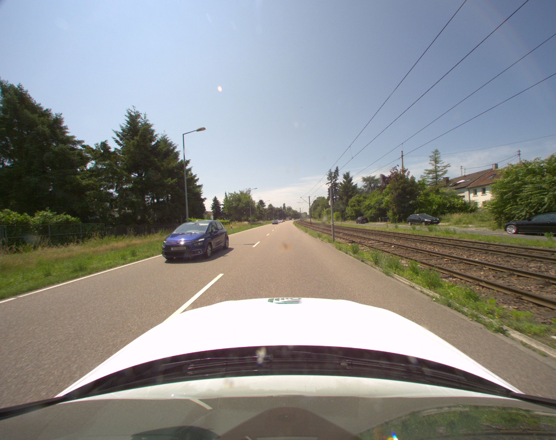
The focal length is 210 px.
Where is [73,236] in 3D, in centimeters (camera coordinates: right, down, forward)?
(-1708, 144, 1708)

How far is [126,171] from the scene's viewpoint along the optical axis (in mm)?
24602

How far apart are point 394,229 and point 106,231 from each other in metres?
27.6

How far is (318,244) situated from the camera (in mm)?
12405

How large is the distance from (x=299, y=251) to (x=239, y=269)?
13.5 feet

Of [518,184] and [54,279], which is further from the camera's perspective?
[518,184]

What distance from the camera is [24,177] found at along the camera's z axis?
21.4 m

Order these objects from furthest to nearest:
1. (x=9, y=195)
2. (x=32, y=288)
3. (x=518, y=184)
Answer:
(x=9, y=195), (x=518, y=184), (x=32, y=288)

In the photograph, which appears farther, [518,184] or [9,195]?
[9,195]

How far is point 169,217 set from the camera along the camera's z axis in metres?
31.4

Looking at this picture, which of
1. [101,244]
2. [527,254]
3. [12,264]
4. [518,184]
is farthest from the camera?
[518,184]

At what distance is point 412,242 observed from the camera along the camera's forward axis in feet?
37.7

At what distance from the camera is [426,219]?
2577 cm

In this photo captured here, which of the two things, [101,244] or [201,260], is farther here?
[101,244]

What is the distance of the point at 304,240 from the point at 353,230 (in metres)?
9.90

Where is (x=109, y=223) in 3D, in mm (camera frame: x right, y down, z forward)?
(-18130, 467, 21940)

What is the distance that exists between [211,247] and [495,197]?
21.2 m

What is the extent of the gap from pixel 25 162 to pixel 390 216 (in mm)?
44820

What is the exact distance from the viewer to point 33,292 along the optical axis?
486 cm

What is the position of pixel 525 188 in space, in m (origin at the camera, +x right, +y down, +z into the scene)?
(17.02, -2.10, 14.55)

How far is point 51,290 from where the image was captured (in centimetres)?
506

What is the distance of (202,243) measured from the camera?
29.6 ft

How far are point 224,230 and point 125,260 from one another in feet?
13.8
